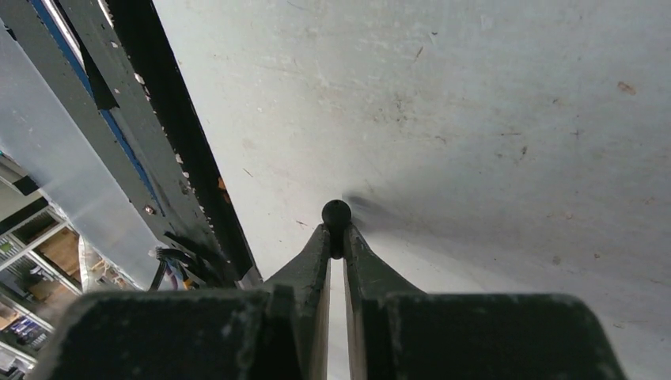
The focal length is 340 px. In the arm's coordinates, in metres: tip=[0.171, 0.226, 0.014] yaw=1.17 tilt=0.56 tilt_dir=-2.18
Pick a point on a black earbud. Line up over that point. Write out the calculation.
Black earbud: pixel (335, 212)
Spot straight below the gripper: (350, 213)
Gap right in the image ≈ -0.002 m
Gap up in the image ≈ 0.008 m
Image right, in the arm's axes = (cos(yaw), sin(yaw)) = (cos(1.17), sin(1.17)) = (0.390, 0.921)
Image up, in the arm's axes = (-sin(yaw), cos(yaw)) = (-0.921, 0.390)
Move = gap right × image right + gap up × image up = -0.002 × (0.390, 0.921) + 0.008 × (-0.921, 0.390) = (-0.008, 0.001) m
Goal = tip + move = (0.171, 0.226) + (-0.008, 0.001) = (0.163, 0.227) m
Length of the move = √((-0.008)² + 0.001²) = 0.008 m
Lined up before the move (within 0.02 m)? 0.008 < 0.02, so yes
